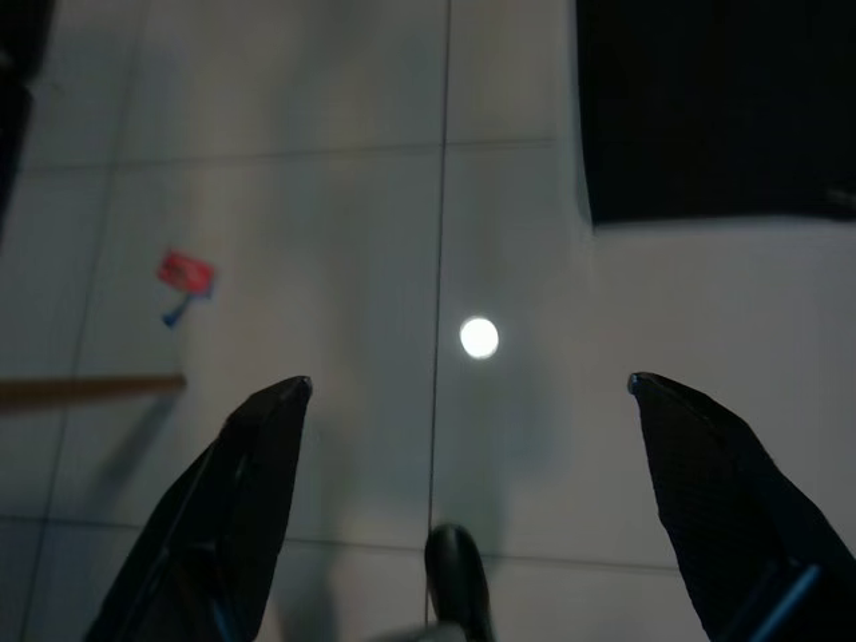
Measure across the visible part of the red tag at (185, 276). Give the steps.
Physical span ≈ 5.3 cm
Edges: (180, 291), (192, 258)
Span in the image = √((192 - 180)² + (291 - 258)²) = 35 px
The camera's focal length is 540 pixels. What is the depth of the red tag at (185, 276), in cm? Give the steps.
Distance = focal length · physical span / span in the image = 540 · 5.3 / 35 = 81.8 cm
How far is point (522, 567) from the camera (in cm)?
65.8
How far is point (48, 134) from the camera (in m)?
0.906
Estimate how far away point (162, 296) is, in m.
0.823
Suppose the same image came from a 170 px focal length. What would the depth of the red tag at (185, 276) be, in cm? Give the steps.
Distance = focal length · physical span / span in the image = 170 · 5.3 / 35 = 25.7 cm
